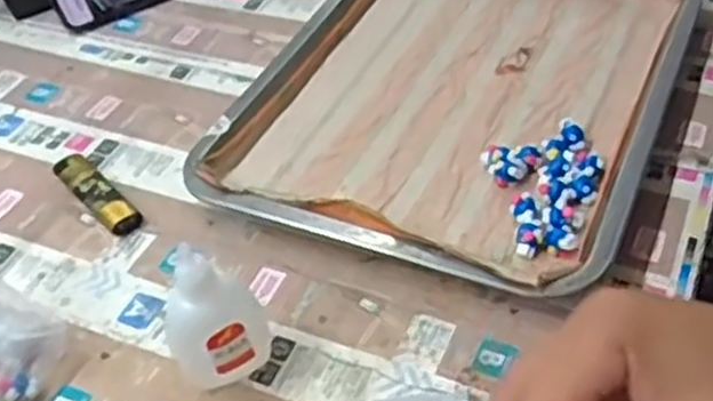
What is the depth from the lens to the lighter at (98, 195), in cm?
52.9
